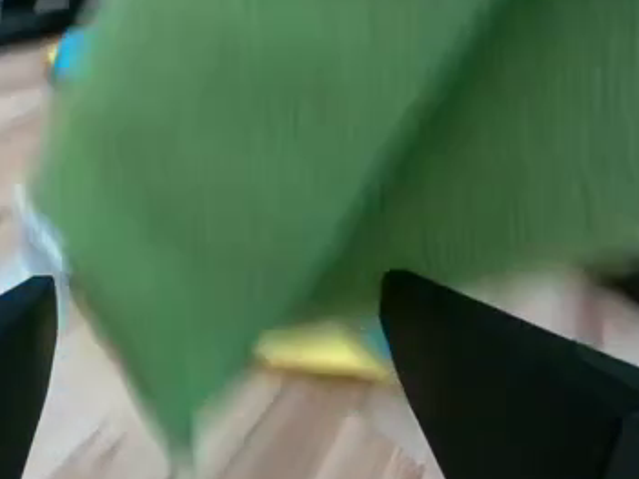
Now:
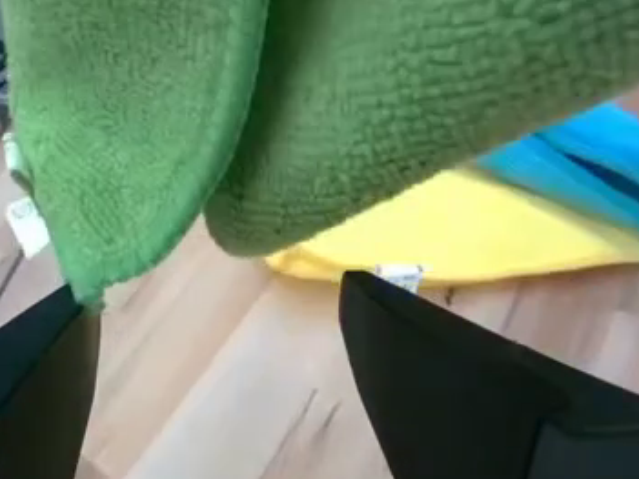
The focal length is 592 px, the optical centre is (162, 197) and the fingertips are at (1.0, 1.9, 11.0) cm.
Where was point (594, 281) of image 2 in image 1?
[341, 386]
